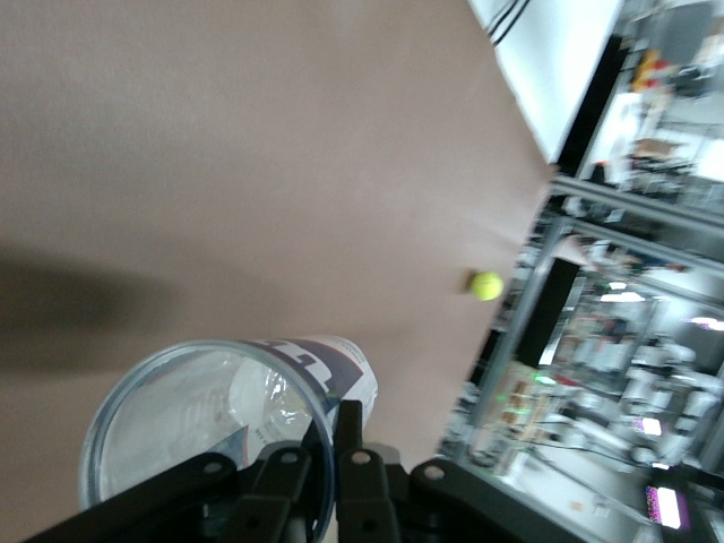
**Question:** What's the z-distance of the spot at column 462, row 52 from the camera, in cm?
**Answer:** 60.0

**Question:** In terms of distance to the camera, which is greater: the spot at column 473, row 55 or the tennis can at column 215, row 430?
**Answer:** spot at column 473, row 55

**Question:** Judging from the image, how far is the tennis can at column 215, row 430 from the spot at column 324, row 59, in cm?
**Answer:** 33.7

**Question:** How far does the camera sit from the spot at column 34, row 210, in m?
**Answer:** 0.257

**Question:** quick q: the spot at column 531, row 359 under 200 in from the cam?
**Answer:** Yes.

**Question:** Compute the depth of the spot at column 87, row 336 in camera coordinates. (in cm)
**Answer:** 31.3

